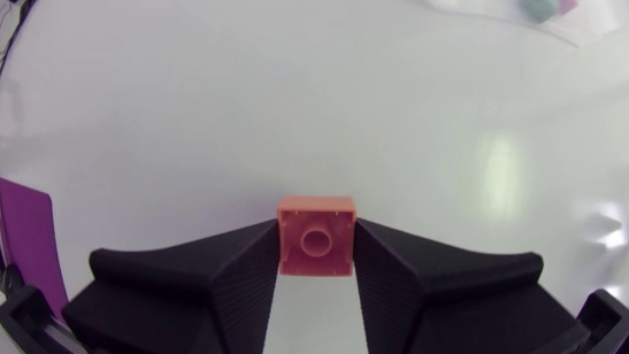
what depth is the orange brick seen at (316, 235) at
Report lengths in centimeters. Approximately 10.5cm.
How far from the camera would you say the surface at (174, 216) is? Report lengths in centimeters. Somewhere near 16.0cm.
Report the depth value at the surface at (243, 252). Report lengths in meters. The surface at (243, 252) sits about 0.063m away.
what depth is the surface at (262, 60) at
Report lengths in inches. 6.3in from the camera.
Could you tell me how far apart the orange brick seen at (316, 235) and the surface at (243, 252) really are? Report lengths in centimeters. It comes to 4.6cm.
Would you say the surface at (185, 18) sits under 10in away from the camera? Yes
